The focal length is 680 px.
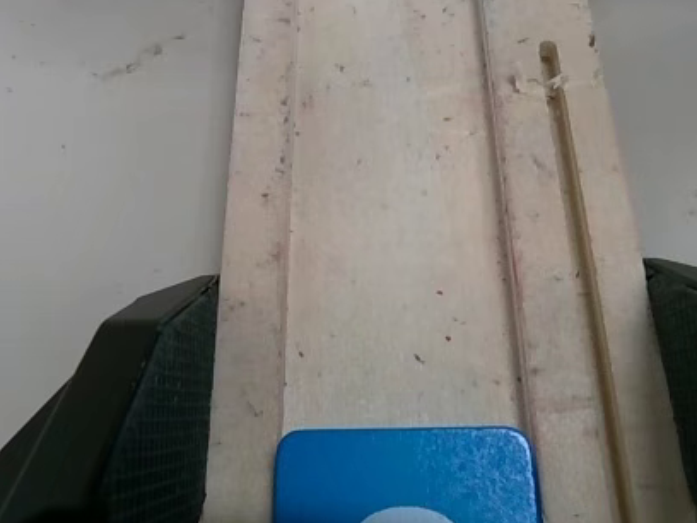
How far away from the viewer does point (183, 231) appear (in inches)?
4.34

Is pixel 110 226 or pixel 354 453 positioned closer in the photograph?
pixel 354 453

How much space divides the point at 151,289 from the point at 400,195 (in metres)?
0.042

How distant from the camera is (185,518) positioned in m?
0.083

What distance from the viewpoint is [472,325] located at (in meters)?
0.098

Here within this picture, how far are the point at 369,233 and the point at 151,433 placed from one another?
4.6 centimetres

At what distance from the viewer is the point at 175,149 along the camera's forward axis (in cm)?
11.6

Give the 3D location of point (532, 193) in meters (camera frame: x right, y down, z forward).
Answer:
(0.029, -0.011, 0.104)

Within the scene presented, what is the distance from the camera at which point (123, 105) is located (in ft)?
0.397

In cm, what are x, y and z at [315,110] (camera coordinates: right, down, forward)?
(-0.5, -2.5, 11.4)

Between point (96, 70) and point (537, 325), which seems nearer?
point (537, 325)

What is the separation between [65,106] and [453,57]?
7.0 cm

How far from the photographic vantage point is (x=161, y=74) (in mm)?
123

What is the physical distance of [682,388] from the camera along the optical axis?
0.281 ft

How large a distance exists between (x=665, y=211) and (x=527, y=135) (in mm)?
25

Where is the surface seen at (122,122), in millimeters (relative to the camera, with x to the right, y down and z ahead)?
(-40, -24, 120)

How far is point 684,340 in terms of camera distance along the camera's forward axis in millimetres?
86

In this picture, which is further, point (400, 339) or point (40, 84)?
point (40, 84)

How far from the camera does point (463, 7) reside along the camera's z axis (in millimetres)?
120

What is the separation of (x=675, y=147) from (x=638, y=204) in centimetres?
1.3

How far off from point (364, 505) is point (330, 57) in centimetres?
7.4
